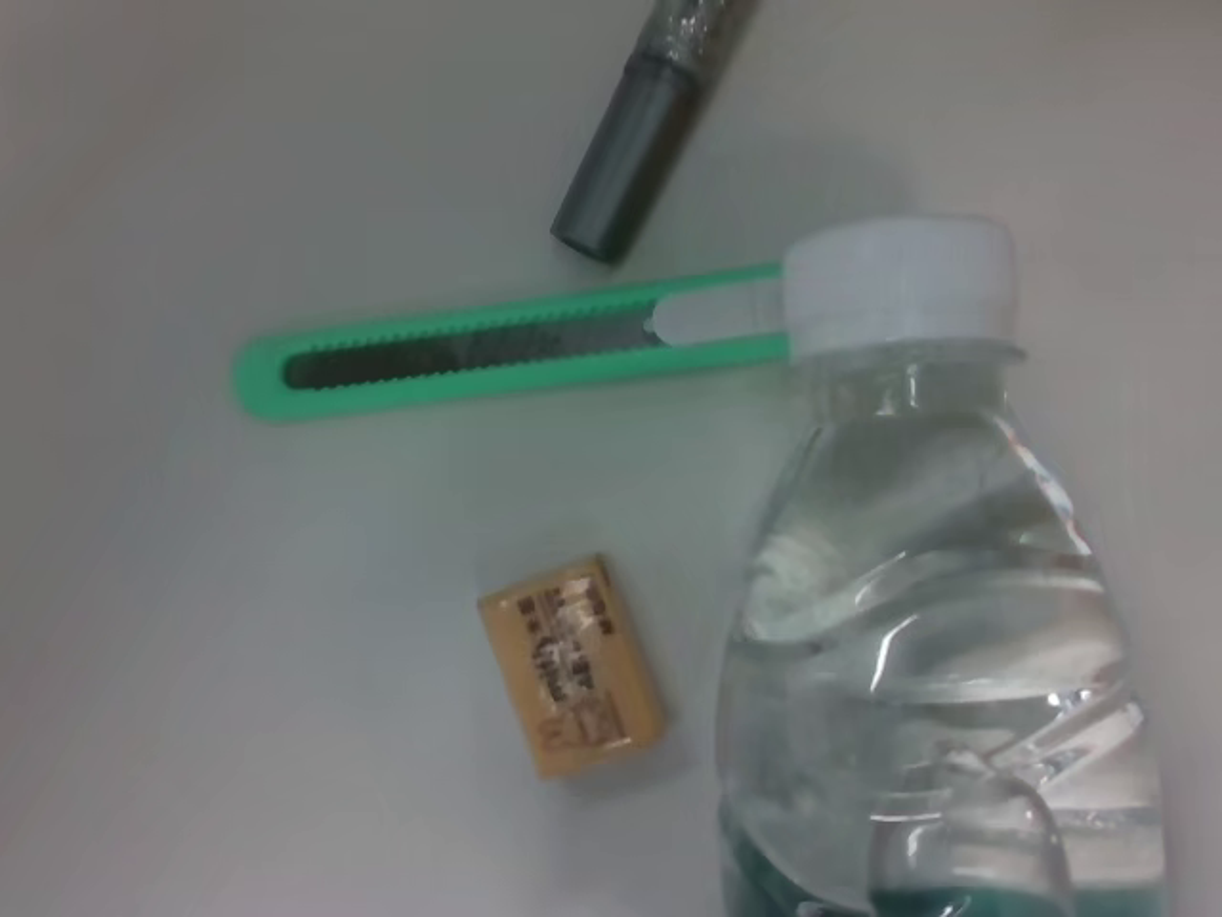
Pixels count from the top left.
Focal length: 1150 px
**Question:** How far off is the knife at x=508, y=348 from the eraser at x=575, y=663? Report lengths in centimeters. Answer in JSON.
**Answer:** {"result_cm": 5.5}

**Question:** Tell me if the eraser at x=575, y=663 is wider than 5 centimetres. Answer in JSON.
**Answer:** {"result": false}

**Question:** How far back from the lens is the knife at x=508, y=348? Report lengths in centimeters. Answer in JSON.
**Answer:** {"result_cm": 19.9}

